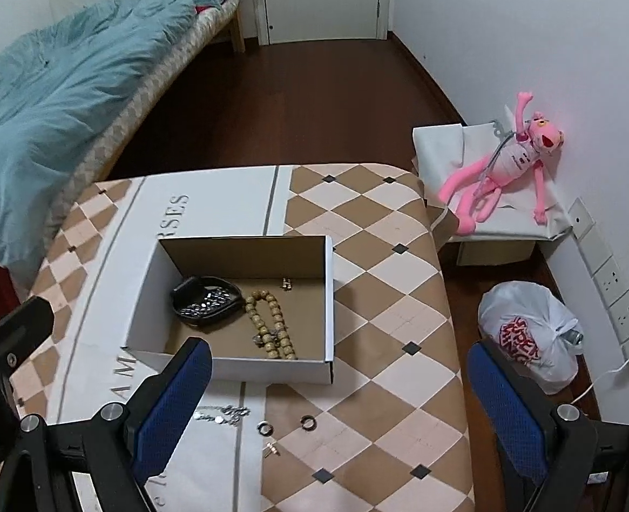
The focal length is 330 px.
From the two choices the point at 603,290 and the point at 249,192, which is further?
the point at 603,290

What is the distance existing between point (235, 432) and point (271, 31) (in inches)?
97.00

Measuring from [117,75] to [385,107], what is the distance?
3.826ft

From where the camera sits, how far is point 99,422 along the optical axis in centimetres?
6.4

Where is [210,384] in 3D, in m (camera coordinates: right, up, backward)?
(-0.101, -0.123, -0.294)

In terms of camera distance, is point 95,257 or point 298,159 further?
point 298,159

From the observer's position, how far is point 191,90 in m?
1.67

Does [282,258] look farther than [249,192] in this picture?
No

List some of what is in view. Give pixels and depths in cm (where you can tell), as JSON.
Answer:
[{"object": "wooden bead bracelet", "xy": [270, 323]}, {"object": "cardboard box", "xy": [239, 308], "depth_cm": 33.9}, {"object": "small gold earring", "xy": [271, 449], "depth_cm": 25.5}, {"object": "tablecloth", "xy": [369, 422], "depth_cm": 26.6}]

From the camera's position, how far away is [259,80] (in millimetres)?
1659

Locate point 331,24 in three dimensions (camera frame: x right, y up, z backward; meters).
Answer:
(0.093, 1.638, -1.953)

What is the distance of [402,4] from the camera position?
1597 mm

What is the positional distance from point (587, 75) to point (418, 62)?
1.32m

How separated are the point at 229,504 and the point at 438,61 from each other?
5.603ft

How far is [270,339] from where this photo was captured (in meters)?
0.31

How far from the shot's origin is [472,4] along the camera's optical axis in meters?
0.85

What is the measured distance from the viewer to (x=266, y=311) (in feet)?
1.11

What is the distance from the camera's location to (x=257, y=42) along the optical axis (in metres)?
2.05
